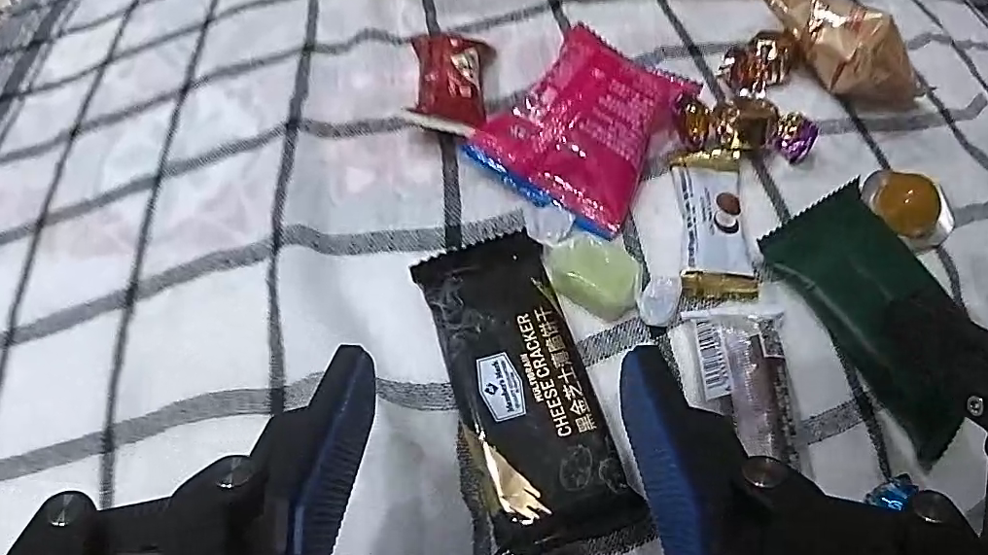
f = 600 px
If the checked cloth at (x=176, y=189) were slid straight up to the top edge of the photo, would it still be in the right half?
no
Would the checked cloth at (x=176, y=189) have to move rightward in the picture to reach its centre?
yes
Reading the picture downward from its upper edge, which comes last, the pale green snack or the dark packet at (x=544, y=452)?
the dark packet
